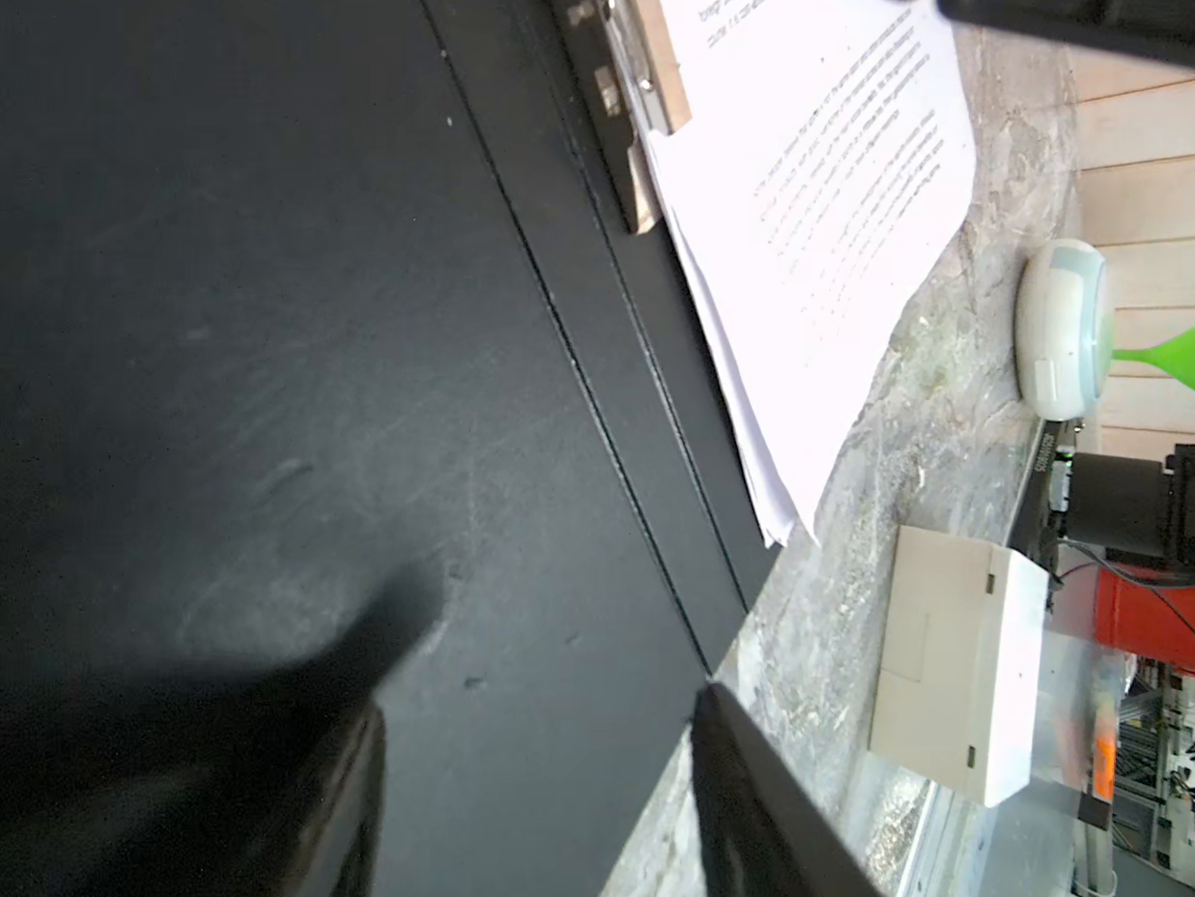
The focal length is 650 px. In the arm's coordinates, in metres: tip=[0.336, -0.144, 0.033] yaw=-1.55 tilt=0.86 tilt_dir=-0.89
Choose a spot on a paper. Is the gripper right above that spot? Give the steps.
Paper: pixel (817, 172)
Spot straight below the gripper: (447, 679)
Gap right in the image ≈ 0.132 m
Gap up in the image ≈ 0.104 m
Image right, in the arm's axes = (cos(yaw), sin(yaw)) = (cos(-1.55), sin(-1.55)) = (0.021, -1.000)
Image up, in the arm's axes = (-sin(yaw), cos(yaw)) = (1.000, 0.021)
Move = gap right × image right + gap up × image up = 0.132 × (0.021, -1.000) + 0.104 × (1.000, 0.021) = (0.107, -0.130) m
Goal = tip + move = (0.336, -0.144) + (0.107, -0.130) = (0.443, -0.274) m
Length of the move = √(0.107² + (-0.130)²) = 0.168 m
Lined up (within 0.02 m)? 0.168 ≥ 0.02, so no
